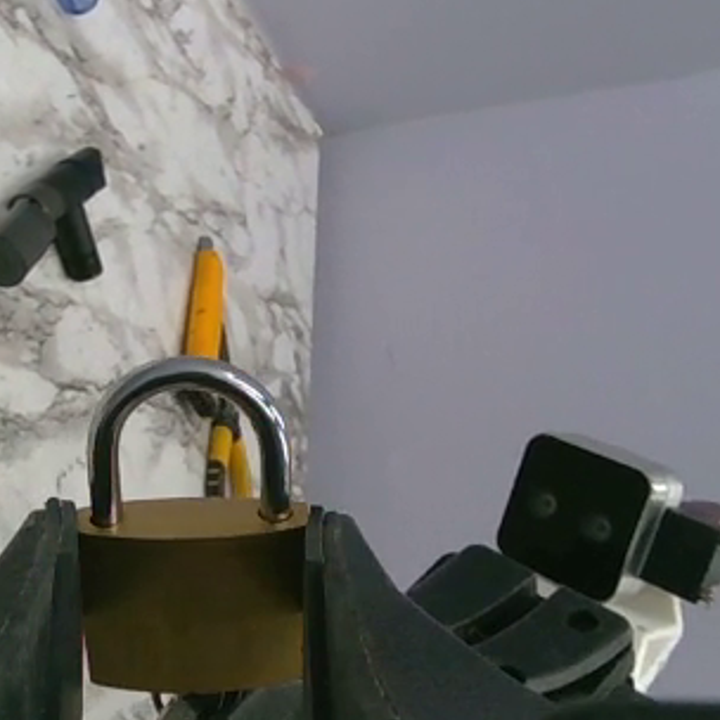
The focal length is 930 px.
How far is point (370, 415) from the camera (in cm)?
90.9
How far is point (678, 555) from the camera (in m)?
0.26
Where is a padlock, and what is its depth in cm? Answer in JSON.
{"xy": [193, 583], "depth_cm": 13.7}
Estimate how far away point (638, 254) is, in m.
0.85
